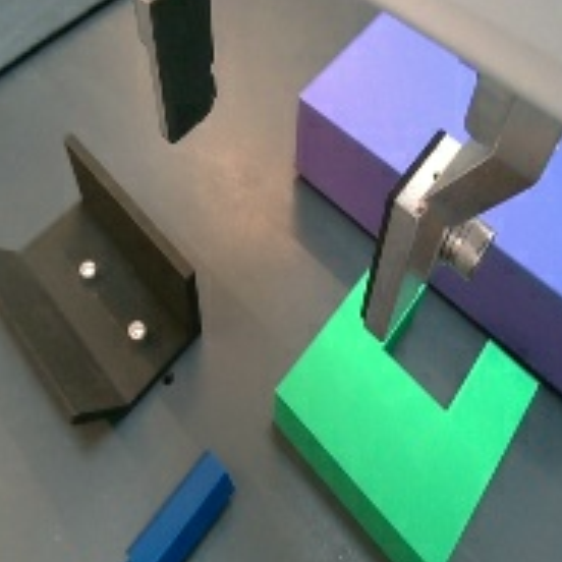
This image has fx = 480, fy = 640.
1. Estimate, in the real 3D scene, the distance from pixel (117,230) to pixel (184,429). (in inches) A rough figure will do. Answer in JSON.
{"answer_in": 4}
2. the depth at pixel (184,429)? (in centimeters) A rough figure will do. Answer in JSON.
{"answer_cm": 27}
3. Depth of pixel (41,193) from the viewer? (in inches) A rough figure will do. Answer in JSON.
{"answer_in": 13}
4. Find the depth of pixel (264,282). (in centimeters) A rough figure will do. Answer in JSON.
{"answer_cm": 32}
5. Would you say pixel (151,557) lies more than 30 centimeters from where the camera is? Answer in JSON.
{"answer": false}
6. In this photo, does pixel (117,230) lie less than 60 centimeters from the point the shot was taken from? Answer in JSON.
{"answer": true}
